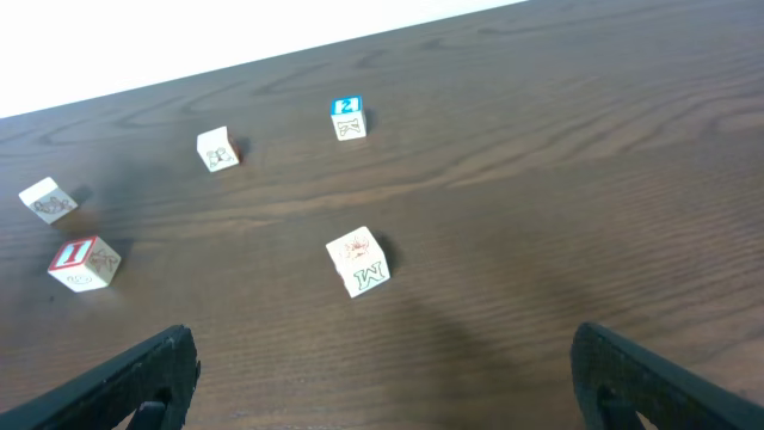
What's the along-axis gap between the gripper tips and the white cube?
Answer:
About 14.2 centimetres, forward only.
Is the white cube located at the right of the gripper, in this picture?
Answer:
no
